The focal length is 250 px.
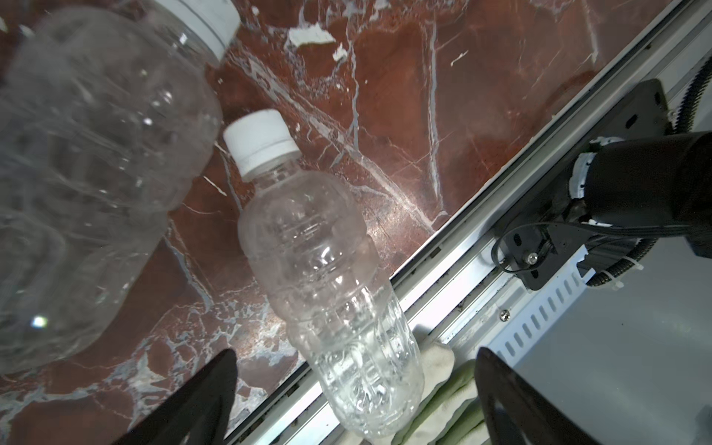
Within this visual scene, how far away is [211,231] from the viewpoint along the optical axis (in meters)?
0.152

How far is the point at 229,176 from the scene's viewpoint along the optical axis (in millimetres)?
150

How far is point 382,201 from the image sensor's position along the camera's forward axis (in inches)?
6.99

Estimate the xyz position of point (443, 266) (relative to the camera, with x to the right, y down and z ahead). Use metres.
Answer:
(0.071, 0.034, 0.199)

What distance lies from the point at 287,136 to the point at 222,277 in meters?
0.095

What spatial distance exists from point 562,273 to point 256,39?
298 mm

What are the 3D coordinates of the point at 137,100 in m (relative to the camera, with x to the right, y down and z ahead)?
(-0.078, -0.041, 0.090)

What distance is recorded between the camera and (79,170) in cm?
8.5

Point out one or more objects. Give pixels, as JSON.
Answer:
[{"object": "clear white-capped bottle", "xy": [320, 270]}]

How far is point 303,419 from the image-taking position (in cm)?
18.6

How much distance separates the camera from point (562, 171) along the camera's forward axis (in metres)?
0.205

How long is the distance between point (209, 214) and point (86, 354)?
0.332 feet

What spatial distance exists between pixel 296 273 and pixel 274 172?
45mm

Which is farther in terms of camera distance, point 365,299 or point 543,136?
point 543,136

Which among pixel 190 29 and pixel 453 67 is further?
pixel 453 67

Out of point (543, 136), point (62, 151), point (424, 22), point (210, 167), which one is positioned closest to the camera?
point (62, 151)

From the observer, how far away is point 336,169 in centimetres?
16.6

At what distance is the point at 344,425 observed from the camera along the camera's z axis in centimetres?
12.9
